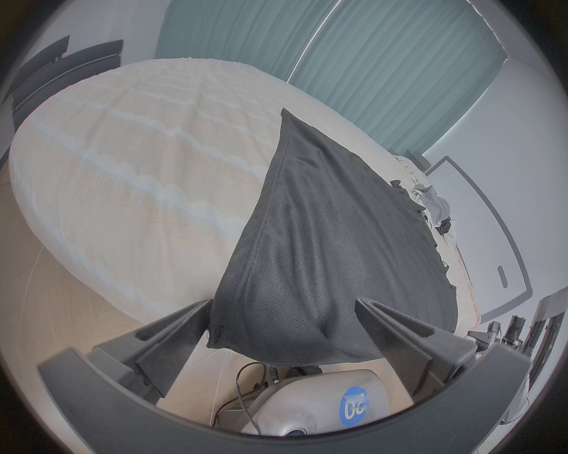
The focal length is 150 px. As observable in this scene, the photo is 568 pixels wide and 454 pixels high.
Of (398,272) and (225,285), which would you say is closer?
(225,285)

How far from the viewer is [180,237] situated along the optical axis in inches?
3.52

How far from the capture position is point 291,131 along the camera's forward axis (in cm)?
25.0

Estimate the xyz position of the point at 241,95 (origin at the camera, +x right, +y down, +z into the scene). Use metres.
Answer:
(-0.095, -0.301, 0.275)

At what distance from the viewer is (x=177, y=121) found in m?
0.14

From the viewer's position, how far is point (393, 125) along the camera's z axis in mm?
1240

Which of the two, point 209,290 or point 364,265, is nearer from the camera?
point 209,290

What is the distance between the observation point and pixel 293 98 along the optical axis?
0.50 m

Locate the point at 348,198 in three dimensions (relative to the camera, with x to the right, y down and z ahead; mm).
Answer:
(95, -42, 211)

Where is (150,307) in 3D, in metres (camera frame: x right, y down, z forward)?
(-0.086, 0.052, 0.073)

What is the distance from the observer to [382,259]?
17.8 cm

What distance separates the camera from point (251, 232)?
0.378ft

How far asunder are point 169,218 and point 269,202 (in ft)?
0.27

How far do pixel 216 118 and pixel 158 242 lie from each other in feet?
0.64

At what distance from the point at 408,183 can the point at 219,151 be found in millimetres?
1037

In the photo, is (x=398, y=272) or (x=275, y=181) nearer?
(x=275, y=181)

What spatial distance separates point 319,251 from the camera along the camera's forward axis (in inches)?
5.42

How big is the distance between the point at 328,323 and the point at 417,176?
144.5cm

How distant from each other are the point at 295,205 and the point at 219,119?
0.560 ft

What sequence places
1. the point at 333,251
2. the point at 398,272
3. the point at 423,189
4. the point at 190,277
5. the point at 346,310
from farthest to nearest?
the point at 423,189 → the point at 398,272 → the point at 333,251 → the point at 346,310 → the point at 190,277

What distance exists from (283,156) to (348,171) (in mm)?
131

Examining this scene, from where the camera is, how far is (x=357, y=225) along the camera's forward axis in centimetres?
19.0

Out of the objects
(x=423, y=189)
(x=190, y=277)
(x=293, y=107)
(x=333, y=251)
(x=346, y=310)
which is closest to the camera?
(x=190, y=277)
